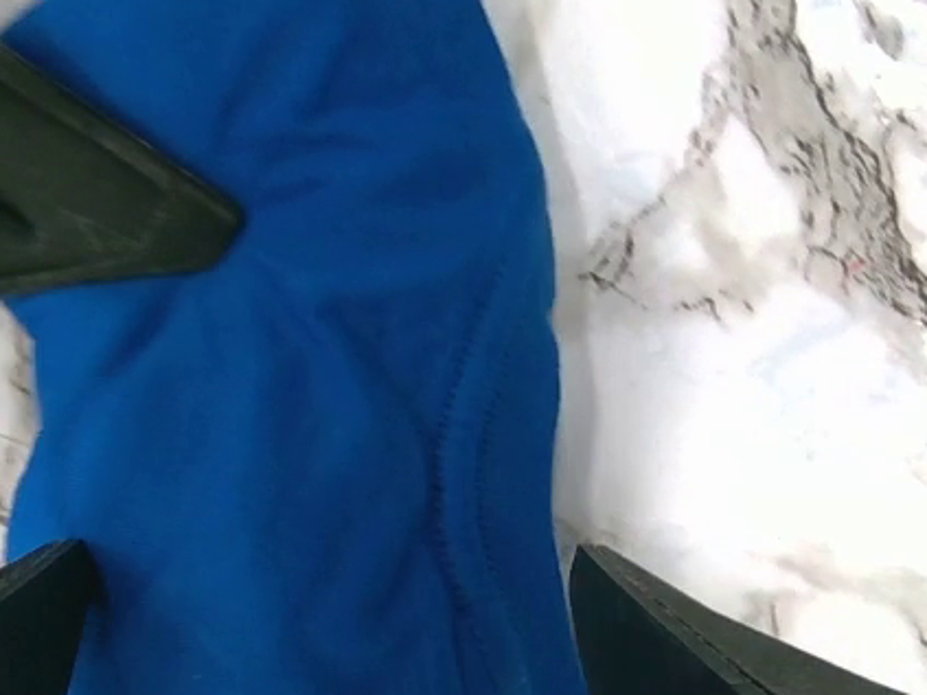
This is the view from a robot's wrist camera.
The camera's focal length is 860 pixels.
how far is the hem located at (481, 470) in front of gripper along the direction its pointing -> Around 2.0 centimeters to go.
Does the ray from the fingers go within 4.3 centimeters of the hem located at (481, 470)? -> yes
